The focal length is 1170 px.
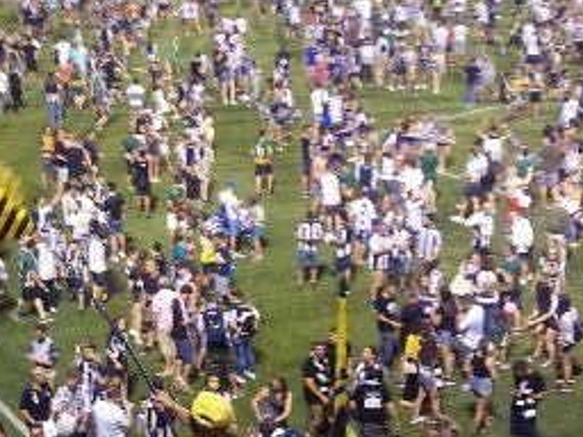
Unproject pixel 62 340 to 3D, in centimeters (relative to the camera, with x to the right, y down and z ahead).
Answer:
(-317, 169, 1600)

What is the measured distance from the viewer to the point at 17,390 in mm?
14667

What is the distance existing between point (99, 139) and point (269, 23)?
11.8 meters

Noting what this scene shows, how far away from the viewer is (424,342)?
13.9m

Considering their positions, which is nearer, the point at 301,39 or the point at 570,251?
the point at 570,251

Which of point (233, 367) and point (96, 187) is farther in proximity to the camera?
point (96, 187)

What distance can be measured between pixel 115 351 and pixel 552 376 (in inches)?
213

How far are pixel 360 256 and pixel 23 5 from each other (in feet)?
61.4

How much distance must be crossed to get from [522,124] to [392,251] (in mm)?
9315

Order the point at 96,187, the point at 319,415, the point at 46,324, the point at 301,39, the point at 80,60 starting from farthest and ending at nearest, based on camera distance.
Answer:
the point at 301,39 → the point at 80,60 → the point at 96,187 → the point at 46,324 → the point at 319,415

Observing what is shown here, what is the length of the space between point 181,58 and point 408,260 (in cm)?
1504

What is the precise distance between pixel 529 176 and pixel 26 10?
18.1 metres

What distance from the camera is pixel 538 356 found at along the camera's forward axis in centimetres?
1534

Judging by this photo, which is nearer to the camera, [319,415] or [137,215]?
[319,415]

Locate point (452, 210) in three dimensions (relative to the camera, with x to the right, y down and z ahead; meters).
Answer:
(2.78, -0.14, 20.94)

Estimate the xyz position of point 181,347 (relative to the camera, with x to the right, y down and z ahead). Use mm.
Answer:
(-1394, 1625, 14720)

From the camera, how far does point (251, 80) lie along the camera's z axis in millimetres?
27916

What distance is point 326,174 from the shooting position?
1920cm

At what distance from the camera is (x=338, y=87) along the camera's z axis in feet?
89.9

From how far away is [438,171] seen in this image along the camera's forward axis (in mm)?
22039

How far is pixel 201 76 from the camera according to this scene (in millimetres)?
27522

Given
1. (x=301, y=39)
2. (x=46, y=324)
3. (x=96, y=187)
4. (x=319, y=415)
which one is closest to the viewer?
(x=319, y=415)

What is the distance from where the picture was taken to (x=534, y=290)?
1687 cm
